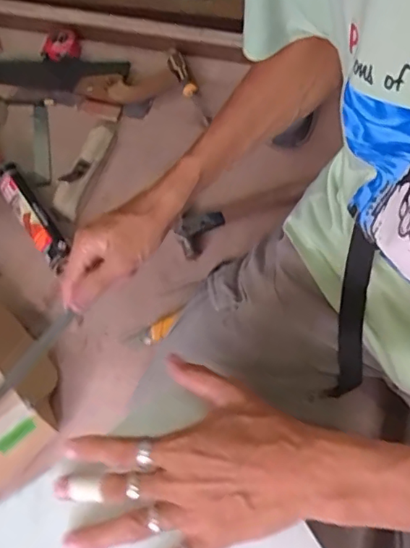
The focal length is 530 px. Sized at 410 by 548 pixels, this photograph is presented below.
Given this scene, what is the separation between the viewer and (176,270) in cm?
85.6

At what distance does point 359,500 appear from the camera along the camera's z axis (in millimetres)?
326

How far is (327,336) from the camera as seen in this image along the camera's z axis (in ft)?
1.849

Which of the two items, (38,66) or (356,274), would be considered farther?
(38,66)

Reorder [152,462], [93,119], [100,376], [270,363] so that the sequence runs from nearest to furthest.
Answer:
[152,462] → [270,363] → [100,376] → [93,119]

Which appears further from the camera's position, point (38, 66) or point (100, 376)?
point (38, 66)

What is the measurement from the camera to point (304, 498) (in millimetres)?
338

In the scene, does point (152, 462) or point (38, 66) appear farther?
point (38, 66)

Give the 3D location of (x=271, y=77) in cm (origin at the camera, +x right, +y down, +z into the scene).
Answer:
(6.1, -18.1, 47.5)

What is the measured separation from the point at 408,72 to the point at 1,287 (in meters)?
0.742

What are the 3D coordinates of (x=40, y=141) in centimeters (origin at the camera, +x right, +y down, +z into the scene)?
(-30.8, -25.0, 99.5)

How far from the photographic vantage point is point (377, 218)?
386mm

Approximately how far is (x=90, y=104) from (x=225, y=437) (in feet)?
2.671

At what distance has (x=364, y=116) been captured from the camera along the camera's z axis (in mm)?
294

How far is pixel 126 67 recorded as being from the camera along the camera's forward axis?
3.421ft

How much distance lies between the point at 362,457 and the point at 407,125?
0.648 feet

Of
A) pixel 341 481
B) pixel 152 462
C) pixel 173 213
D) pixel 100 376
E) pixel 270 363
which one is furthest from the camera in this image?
pixel 100 376

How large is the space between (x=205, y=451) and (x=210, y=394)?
0.146ft

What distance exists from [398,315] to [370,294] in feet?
0.102

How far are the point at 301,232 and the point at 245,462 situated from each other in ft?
0.896

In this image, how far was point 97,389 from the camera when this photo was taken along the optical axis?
77.5 centimetres

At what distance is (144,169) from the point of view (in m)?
0.987

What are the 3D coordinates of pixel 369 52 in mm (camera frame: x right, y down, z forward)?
(81, -109, 253)
